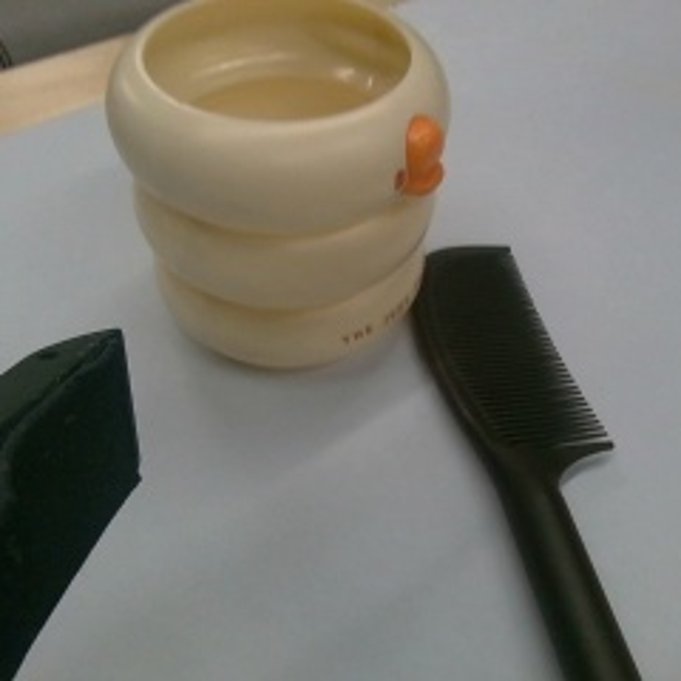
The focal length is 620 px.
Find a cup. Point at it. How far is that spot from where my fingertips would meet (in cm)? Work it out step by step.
Where the fingertips would meet: at (426, 352), depth: about 11.2 cm
Cup: at (282, 214), depth: about 16.7 cm
Forward = object depth - fingertip depth = 16.7 - 11.2 = 5.5 cm
Right of the fingertips: about -3.4 cm
Down from the fingertips: about -3.6 cm
Straight-line distance = sqrt(forward^2 + right^2 + down^2) = sqrt(5.5^2 + (-3.4)^2 + (-3.6)^2) = 7.4 cm
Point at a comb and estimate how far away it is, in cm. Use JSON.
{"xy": [509, 384], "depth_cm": 22.4}
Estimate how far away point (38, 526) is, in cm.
6.9
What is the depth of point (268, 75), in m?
0.21
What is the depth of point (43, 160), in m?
0.30
